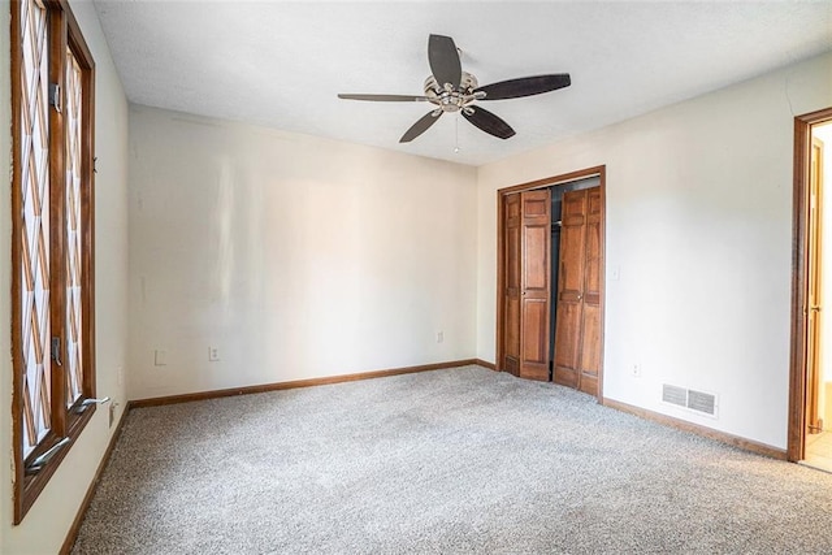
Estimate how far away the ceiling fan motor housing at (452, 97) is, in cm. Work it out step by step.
Opposite edges: (424, 94), (479, 87)
Physical span ≈ 31.7 cm
Span in the image = √((479 - 424)² + (94 - 87)²) = 55 px
Focal length ≈ 430 px
Distance from the camera = focal length × physical span / span in the image = 430 × 31.7 / 55 = 247.8 cm
